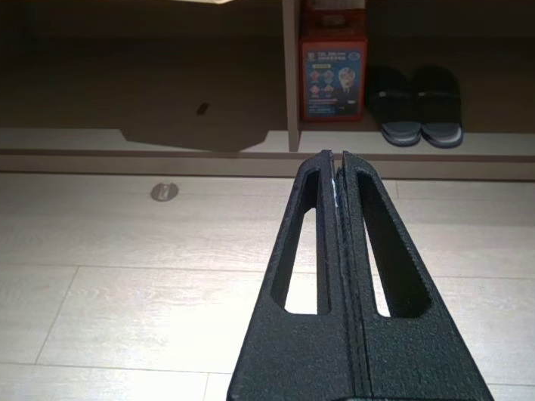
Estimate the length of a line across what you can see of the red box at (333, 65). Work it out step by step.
Real size ≈ 23.0 cm
Opposite edges: (333, 10), (333, 120)
Size in pixels = 120 - 10 = 110 px
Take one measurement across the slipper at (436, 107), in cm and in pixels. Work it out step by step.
Real size ≈ 10.3 cm
Opposite edges: (416, 110), (461, 104)
Size in pixels = √((461 - 416)² + (110 - 104)²) = 45 px
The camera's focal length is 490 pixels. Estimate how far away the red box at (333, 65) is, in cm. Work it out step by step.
Depth = focal length × real size / size in pixels = 490 × 23.0 / 110 = 102.5 cm
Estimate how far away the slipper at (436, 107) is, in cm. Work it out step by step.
Depth = focal length × real size / size in pixels = 490 × 10.3 / 45 = 112.2 cm
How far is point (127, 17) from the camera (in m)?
1.36
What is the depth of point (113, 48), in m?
1.34
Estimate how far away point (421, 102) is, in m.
1.08
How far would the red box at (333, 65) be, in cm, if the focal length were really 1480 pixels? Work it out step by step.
Depth = focal length × real size / size in pixels = 1480 × 23.0 / 110 = 309.5 cm
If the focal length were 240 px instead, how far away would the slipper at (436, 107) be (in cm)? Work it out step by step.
Depth = focal length × real size / size in pixels = 240 × 10.3 / 45 = 54.9 cm
